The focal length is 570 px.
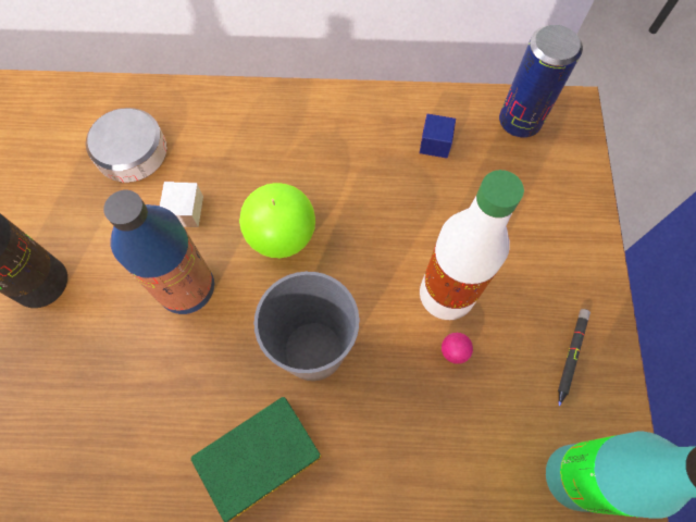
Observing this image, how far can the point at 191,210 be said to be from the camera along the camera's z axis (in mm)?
616

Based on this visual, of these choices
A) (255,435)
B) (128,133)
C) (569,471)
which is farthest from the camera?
(128,133)

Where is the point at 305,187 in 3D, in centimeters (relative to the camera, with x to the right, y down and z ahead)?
(-5.0, -8.6, 66.2)

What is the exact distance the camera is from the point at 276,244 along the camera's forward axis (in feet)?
1.887

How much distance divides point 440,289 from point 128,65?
2.221 ft

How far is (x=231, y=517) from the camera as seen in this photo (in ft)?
1.658

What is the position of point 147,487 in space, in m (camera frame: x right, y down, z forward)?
(-0.192, 0.217, 0.540)

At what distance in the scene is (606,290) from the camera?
0.617 meters

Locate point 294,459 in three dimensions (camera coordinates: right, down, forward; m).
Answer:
(-0.050, 0.184, 0.524)

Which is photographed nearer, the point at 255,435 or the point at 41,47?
the point at 255,435

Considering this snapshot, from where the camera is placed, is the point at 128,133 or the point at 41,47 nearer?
the point at 128,133

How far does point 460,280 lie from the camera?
49.4 cm

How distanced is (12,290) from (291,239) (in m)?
0.278

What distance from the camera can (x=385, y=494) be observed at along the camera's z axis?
0.539m

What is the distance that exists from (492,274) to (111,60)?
2.406 ft

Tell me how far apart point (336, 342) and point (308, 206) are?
145mm

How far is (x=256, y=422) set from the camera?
0.536 m

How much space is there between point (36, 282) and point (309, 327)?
277 millimetres

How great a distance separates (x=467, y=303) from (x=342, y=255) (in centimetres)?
15.3

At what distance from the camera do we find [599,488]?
43.5 cm

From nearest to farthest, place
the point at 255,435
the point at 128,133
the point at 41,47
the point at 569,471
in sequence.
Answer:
the point at 569,471, the point at 255,435, the point at 128,133, the point at 41,47

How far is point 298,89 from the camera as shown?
28.13 inches
